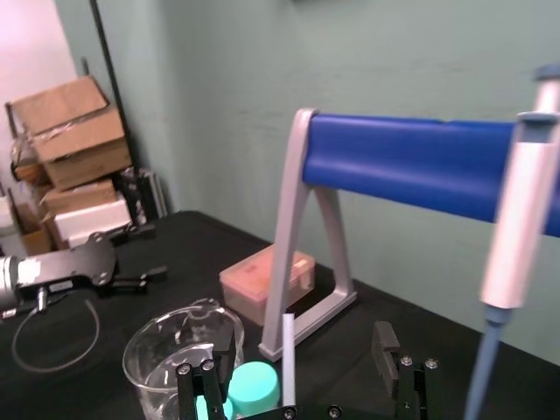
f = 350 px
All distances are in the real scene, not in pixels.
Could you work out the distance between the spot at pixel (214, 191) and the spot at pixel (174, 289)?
Around 81.8 centimeters.

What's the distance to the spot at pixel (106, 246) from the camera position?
Around 41.4 centimeters.

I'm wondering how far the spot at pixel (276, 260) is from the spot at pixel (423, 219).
Around 44.9 centimeters.

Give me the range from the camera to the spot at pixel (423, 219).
Around 71.2 centimeters.

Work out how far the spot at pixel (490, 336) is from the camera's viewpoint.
Around 22.8 centimeters.

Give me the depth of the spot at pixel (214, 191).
Around 134.2 centimeters.

